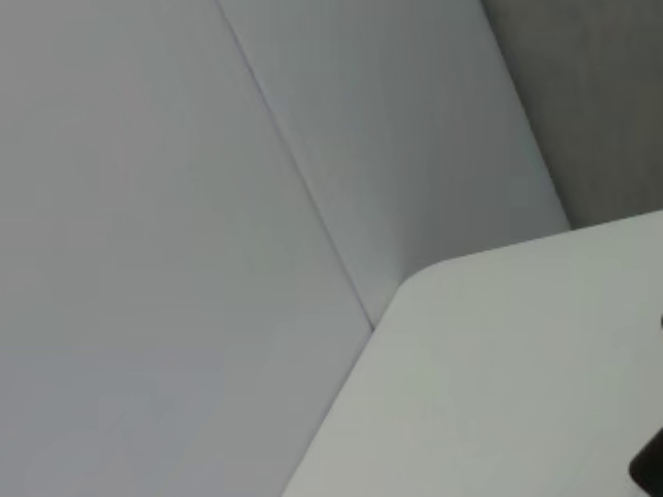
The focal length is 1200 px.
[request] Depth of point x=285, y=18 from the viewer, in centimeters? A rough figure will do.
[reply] approximately 69 cm
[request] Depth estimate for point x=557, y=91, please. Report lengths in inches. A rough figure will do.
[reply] approximately 38 in
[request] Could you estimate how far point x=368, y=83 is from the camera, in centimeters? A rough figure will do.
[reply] approximately 77 cm
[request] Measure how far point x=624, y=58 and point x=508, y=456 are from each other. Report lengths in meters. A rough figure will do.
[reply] approximately 0.47 m
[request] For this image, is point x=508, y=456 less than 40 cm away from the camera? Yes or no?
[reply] no
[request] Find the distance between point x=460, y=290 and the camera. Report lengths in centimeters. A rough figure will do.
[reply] approximately 72 cm
